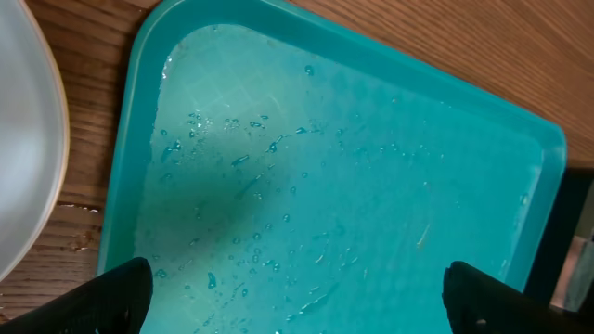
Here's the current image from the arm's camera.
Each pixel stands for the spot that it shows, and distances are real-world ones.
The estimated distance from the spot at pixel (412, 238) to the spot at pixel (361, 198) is 72 millimetres.
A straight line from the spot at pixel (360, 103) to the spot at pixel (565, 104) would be 279 millimetres long.
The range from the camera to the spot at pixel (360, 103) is 201 millimetres.
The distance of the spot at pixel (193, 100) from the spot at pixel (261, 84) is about 38 millimetres.
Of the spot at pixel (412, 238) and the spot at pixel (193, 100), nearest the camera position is the spot at pixel (193, 100).
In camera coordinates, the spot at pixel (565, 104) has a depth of 325 millimetres.
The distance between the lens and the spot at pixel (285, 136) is 182 millimetres.
